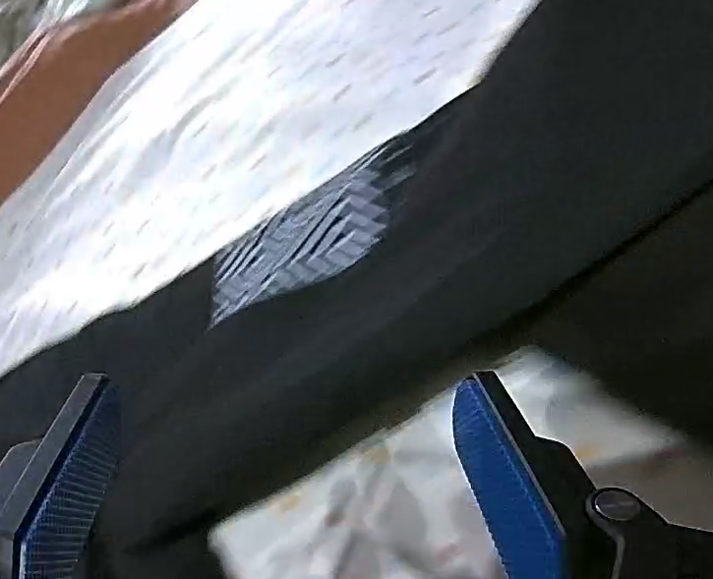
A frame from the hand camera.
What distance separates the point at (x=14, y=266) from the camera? ~53.1 cm
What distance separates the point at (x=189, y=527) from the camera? ~24.8 cm
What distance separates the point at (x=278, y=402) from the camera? ~22.3 cm
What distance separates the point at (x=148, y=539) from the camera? ~24.8 cm
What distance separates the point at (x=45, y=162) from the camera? ~58.0 cm
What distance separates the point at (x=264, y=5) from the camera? ~49.5 cm
